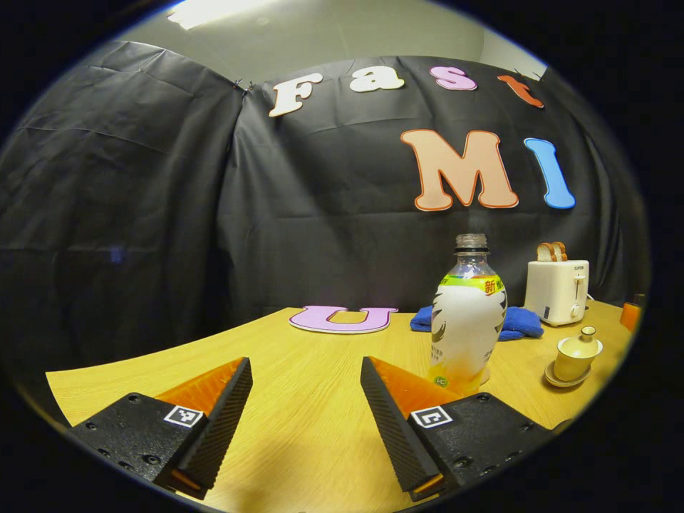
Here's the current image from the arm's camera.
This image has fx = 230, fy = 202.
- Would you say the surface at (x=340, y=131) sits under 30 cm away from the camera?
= nope
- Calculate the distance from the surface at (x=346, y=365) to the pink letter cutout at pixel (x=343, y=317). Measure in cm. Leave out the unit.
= 28.7
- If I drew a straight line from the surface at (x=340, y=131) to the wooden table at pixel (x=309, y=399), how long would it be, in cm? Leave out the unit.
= 82.3
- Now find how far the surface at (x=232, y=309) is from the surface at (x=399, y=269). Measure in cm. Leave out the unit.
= 62.7
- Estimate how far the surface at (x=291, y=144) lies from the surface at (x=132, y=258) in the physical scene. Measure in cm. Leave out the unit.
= 69.7
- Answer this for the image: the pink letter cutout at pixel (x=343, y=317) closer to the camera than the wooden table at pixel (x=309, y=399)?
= nope
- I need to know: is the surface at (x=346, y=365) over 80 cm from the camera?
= nope
